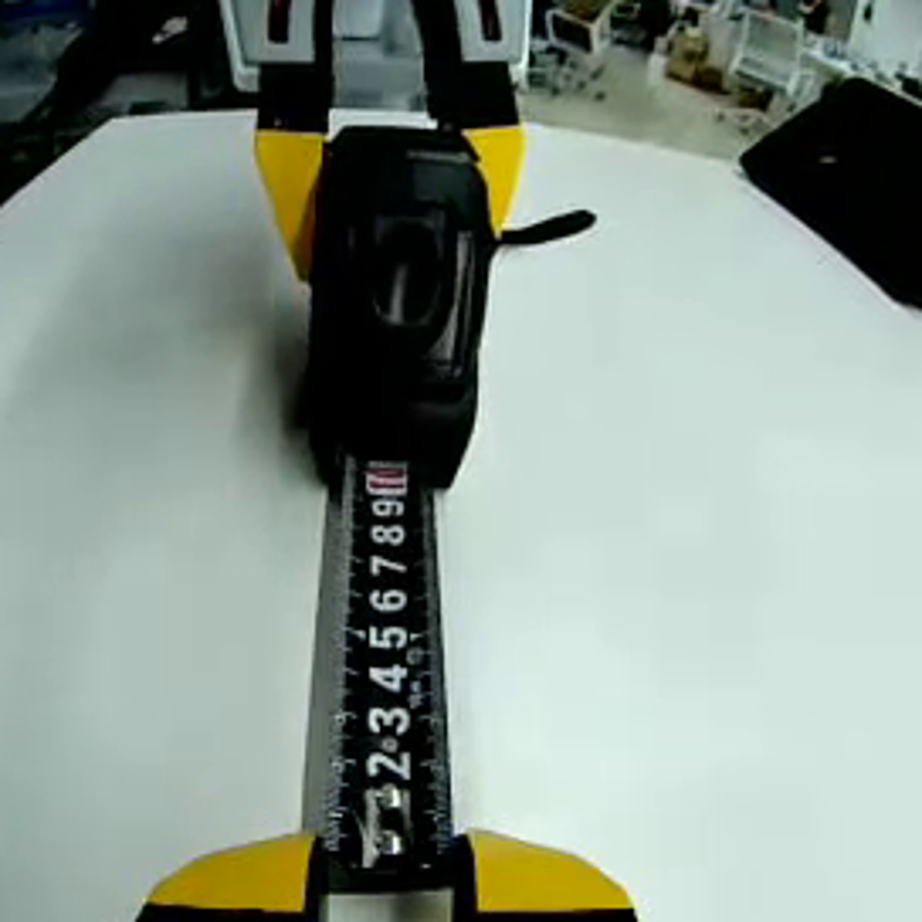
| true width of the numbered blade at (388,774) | 21mm |
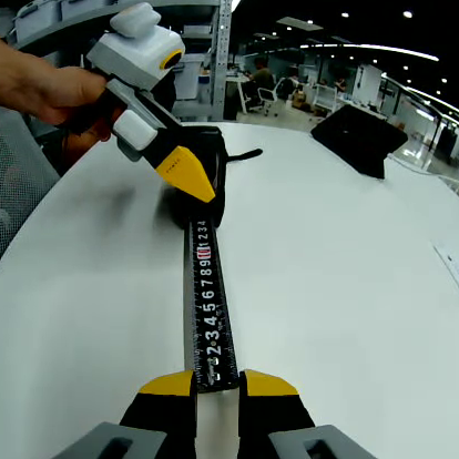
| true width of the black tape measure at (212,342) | 23mm |
